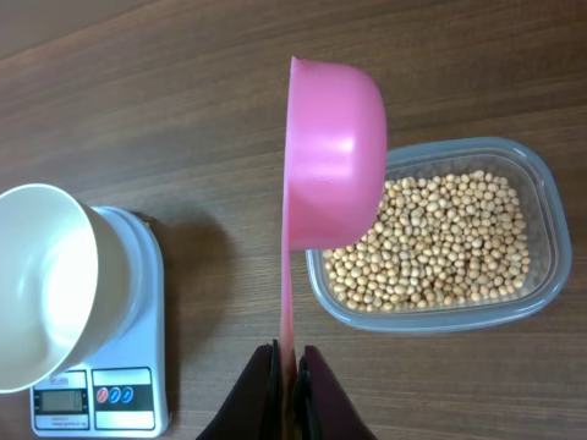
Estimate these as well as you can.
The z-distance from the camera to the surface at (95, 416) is 366 mm.
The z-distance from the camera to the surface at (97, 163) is 454 mm.
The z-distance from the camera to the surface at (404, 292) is 265 mm.
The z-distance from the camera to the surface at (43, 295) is 386 mm.
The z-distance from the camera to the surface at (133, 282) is 357 mm.
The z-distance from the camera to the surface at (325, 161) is 95 mm.
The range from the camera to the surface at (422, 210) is 286 mm.
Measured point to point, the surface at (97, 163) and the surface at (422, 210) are 367 mm apart.
